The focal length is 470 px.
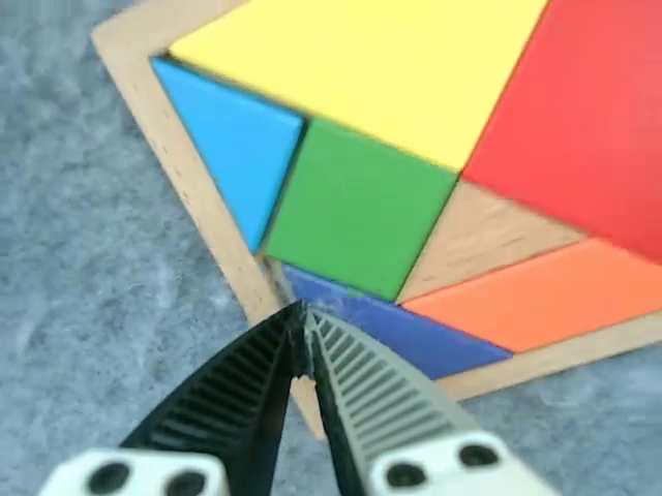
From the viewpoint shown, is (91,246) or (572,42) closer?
(572,42)

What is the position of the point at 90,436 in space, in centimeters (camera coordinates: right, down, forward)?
(-7.7, 6.0, 15.0)

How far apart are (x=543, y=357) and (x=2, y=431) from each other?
0.552 ft

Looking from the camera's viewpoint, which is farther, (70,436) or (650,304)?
(70,436)

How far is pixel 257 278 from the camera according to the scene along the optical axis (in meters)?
0.12

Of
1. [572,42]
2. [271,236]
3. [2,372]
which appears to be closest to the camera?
[572,42]

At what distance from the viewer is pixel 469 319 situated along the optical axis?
12.3 cm

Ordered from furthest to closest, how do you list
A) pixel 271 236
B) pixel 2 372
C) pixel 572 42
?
1. pixel 2 372
2. pixel 271 236
3. pixel 572 42

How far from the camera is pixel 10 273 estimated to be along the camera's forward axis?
12.8cm

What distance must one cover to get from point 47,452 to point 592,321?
171 mm

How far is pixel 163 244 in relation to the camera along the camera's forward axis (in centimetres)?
12.3

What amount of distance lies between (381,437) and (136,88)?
8.8 centimetres

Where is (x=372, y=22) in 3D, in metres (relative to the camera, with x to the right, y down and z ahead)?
(0.009, -0.046, 0.096)

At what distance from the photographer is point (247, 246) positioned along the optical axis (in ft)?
0.39

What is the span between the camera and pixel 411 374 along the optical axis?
0.10 meters

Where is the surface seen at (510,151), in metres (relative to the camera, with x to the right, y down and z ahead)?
(0.040, -0.022, 0.104)

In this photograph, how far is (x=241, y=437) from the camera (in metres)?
0.08

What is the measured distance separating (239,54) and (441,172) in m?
0.05

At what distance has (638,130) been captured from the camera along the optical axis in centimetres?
10.1

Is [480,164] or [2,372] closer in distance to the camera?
[480,164]

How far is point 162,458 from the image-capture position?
0.240 feet

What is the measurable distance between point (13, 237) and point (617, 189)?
0.491 feet

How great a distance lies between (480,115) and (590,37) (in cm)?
2.5
